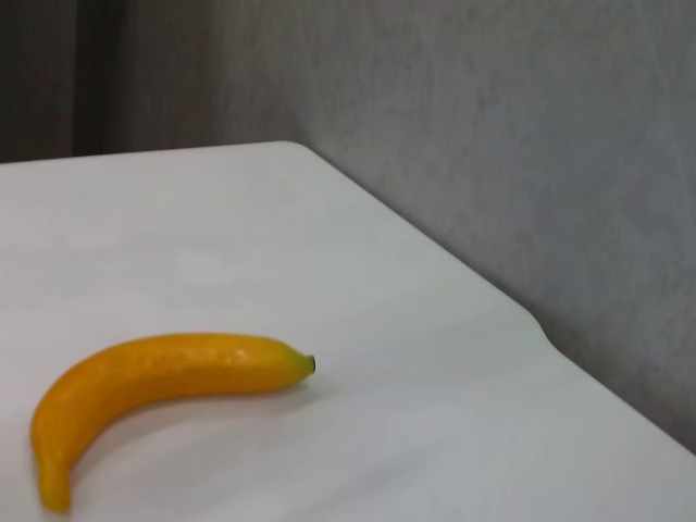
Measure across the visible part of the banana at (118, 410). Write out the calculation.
Real size ≈ 14.8 cm
Endpoints: (35, 457), (253, 336)
Size in the image = √((253 − 35)² + (457 − 336)²) = 249 px
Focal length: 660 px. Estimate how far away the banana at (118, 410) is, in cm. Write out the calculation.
Depth = focal length × real size ÷ size in the image = 660 × 14.8 ÷ 249 = 39.2 cm
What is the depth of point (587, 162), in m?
0.566
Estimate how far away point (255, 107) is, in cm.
93.4
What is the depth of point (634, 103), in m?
0.527
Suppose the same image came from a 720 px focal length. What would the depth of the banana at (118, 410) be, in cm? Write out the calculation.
Depth = focal length × real size ÷ size in the image = 720 × 14.8 ÷ 249 = 42.8 cm
